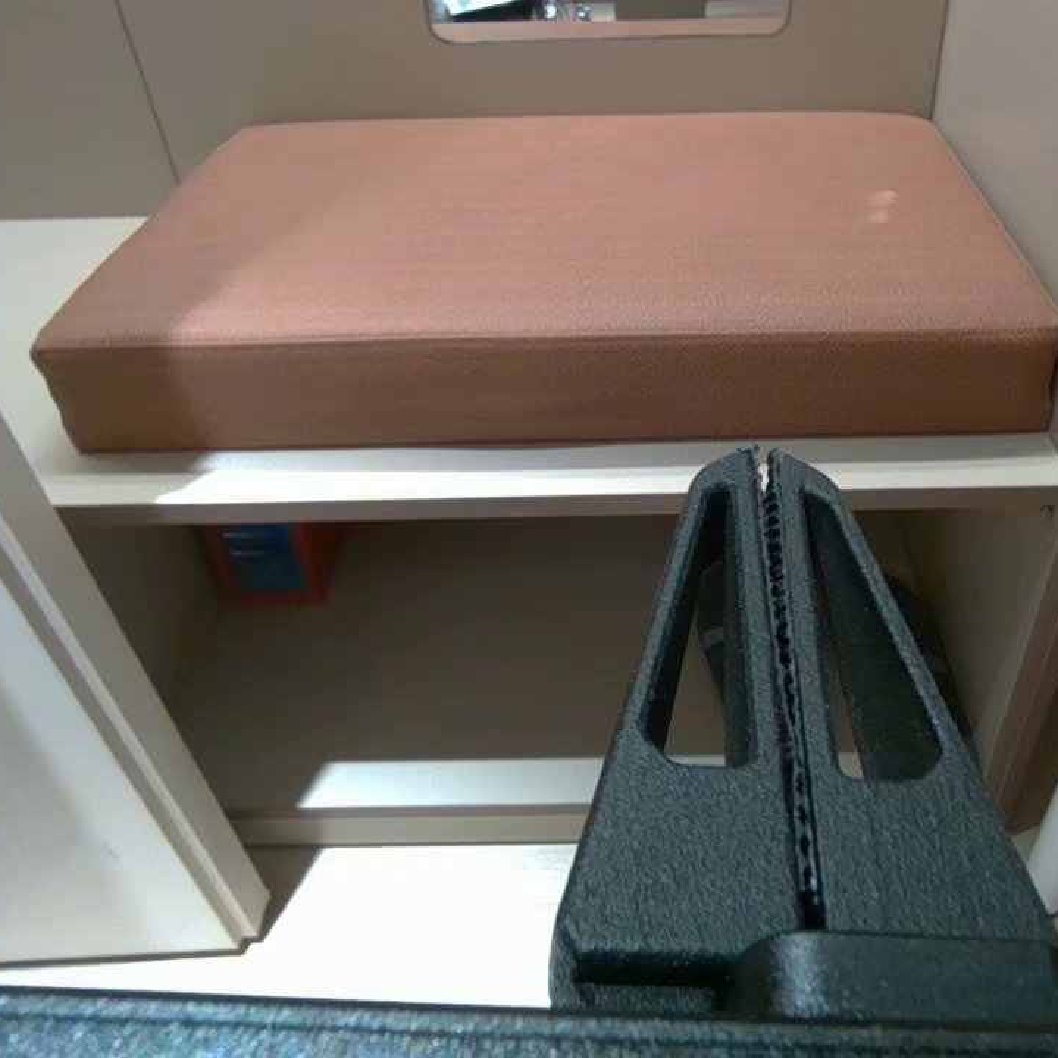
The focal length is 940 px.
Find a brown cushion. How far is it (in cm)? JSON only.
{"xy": [628, 276], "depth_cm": 65.5}
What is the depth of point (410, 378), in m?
0.624
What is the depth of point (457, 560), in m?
1.100
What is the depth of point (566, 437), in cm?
65.3
